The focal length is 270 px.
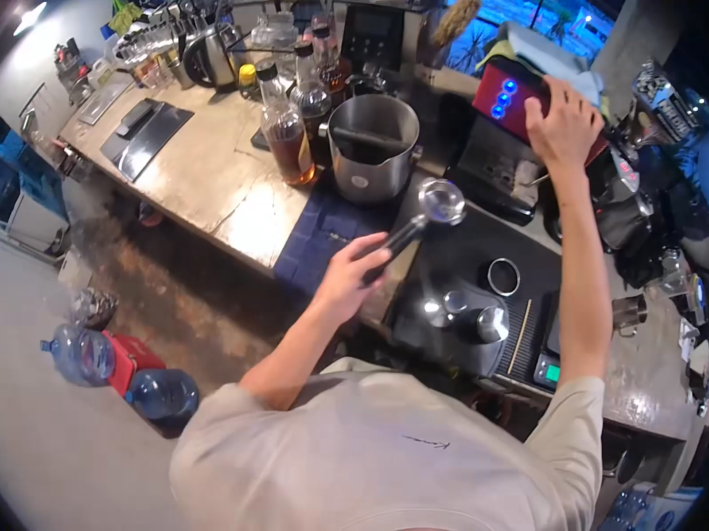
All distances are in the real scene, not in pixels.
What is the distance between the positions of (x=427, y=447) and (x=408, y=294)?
0.282 m

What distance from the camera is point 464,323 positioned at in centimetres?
44.3

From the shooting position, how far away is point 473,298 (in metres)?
0.457

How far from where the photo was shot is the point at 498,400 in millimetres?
1105

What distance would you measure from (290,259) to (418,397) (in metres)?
0.325

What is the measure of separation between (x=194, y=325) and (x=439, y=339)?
59.39 inches

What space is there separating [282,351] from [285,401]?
3.40 inches

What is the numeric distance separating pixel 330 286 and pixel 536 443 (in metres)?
0.337

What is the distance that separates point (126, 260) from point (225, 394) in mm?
2062

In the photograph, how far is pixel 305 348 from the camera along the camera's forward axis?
36.4 cm

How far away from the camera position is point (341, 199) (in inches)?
20.50

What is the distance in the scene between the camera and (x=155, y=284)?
1476 mm

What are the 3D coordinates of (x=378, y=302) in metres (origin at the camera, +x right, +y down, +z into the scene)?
(0.042, 0.064, 0.474)

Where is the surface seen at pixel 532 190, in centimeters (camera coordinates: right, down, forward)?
(37.4, -15.5, 46.8)

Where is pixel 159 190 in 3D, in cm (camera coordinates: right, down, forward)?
(-51.9, -19.8, 56.9)

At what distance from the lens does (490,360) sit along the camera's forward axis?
0.422 metres

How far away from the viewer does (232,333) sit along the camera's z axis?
142.5 cm

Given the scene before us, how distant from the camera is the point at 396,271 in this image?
19.35 inches
